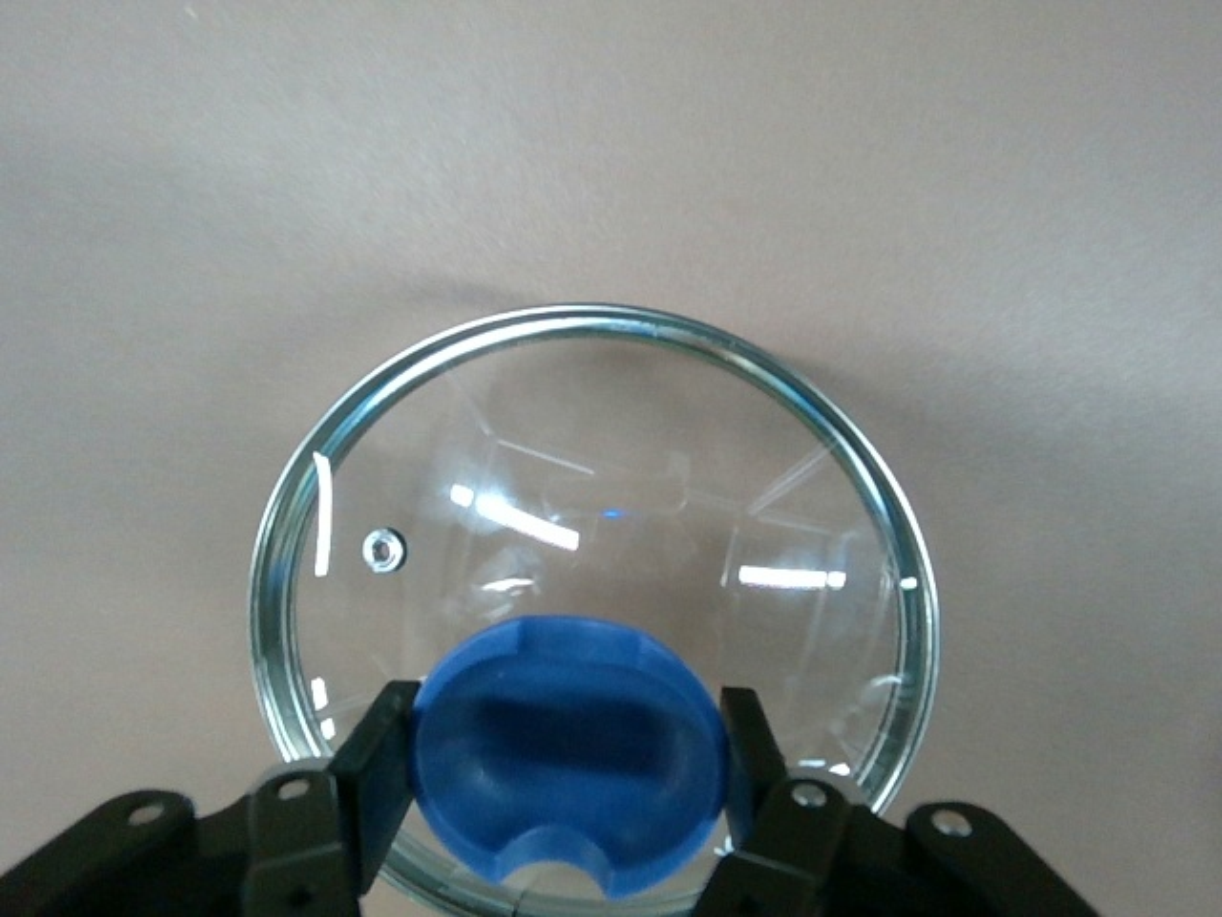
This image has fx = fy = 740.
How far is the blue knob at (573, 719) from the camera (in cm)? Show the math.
Actual span ~ 4.8 cm
Opposite edges: (555, 862), (587, 620)
Apparent span = sqrt((587 - 555)**2 + (862 - 620)**2) = 244 px
Distance from the camera = focal length * actual span / apparent span = 740 * 4.8 / 244 = 14.6 cm
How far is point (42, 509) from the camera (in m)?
0.270
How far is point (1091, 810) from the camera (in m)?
0.281
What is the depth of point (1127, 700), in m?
0.270
